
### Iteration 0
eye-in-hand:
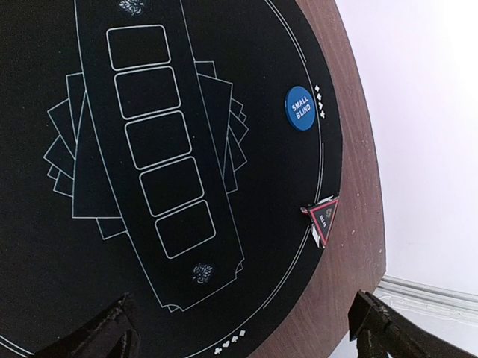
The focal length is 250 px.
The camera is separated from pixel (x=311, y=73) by 277 millimetres.
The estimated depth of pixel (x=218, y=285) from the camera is 209 millimetres.
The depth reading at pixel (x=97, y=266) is 145 millimetres.

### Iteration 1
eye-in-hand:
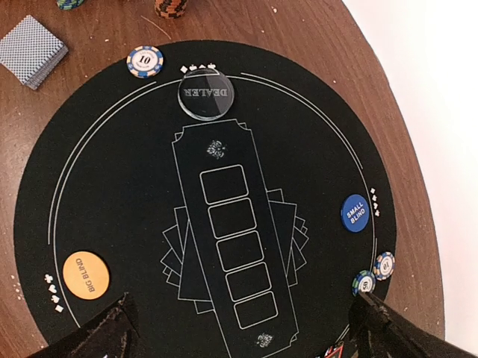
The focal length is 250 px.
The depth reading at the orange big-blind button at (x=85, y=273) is 199 millimetres.
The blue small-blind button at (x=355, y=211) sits 302 millimetres from the camera.
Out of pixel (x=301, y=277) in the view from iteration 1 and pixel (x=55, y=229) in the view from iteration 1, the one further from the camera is pixel (x=301, y=277) in the view from iteration 1.
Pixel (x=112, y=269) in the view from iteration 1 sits 211 millimetres from the camera.

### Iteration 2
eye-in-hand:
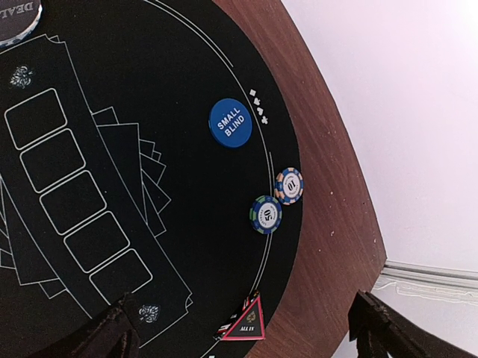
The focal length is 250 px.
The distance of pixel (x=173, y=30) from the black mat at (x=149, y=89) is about 68 millimetres.
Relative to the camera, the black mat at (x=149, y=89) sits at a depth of 197 millimetres.
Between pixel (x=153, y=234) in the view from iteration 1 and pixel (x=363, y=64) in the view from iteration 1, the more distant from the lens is pixel (x=363, y=64) in the view from iteration 1.
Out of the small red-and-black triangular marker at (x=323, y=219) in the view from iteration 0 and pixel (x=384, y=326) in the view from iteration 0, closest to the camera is pixel (x=384, y=326) in the view from iteration 0.
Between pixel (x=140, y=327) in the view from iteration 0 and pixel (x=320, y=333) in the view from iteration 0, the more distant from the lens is pixel (x=320, y=333) in the view from iteration 0.
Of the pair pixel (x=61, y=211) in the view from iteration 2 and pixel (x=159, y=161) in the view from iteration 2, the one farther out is pixel (x=159, y=161) in the view from iteration 2.
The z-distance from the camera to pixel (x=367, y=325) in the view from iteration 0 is 77 millimetres.
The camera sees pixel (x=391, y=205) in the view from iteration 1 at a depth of 332 millimetres.
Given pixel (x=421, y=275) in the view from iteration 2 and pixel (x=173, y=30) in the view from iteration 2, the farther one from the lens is pixel (x=421, y=275) in the view from iteration 2.
